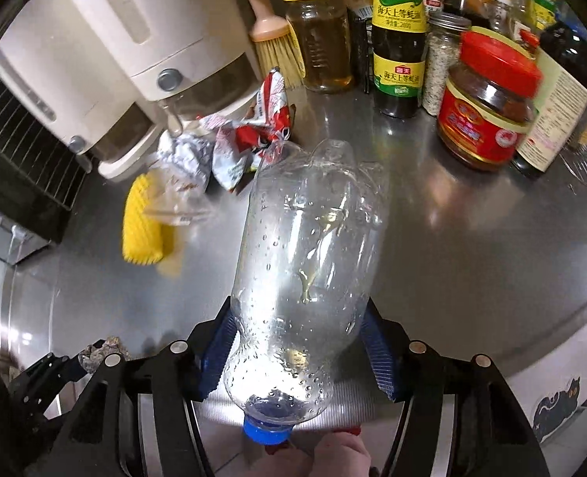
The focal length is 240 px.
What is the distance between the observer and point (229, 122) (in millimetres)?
168

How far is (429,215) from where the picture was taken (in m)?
0.165

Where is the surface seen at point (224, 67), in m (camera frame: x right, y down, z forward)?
(-0.076, -0.189, 0.207)

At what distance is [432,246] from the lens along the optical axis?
0.509 ft

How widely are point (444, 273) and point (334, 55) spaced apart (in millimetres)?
238

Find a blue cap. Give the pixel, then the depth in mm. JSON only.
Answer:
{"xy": [265, 433], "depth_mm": 98}

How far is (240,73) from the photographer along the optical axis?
0.774 ft

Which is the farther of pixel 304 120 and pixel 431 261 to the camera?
pixel 304 120

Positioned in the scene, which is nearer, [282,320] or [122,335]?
[282,320]

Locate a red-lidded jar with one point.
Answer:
(487,102)

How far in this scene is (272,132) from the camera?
0.622 ft

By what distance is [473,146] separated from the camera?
143mm

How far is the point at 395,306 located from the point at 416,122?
188mm

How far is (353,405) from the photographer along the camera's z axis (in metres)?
0.124

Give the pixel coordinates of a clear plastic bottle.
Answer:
(307, 251)

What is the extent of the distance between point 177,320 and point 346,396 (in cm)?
14.3

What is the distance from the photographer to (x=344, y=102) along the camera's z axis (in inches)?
9.41

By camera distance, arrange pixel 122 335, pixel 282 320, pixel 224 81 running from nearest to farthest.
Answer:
pixel 282 320, pixel 122 335, pixel 224 81

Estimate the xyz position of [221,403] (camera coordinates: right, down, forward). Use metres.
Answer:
(-0.054, 0.122, 0.141)

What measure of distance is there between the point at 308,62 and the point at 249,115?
0.310 ft
